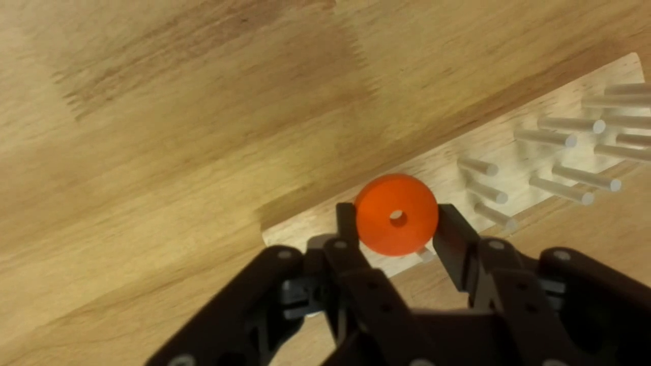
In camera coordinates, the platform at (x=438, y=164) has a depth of 193 mm.
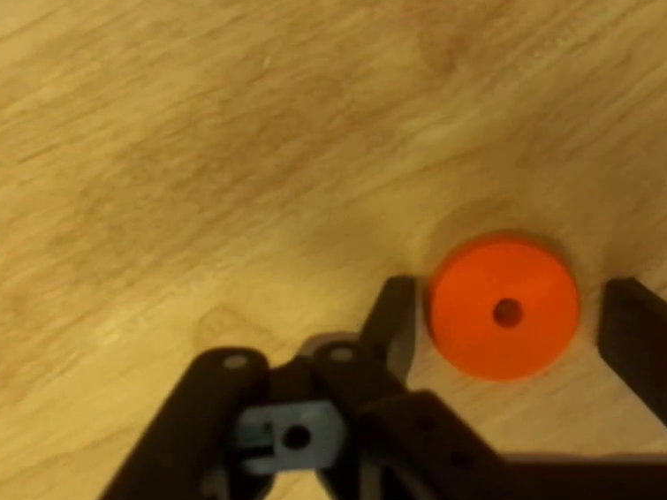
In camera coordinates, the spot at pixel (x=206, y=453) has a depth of 96 mm.
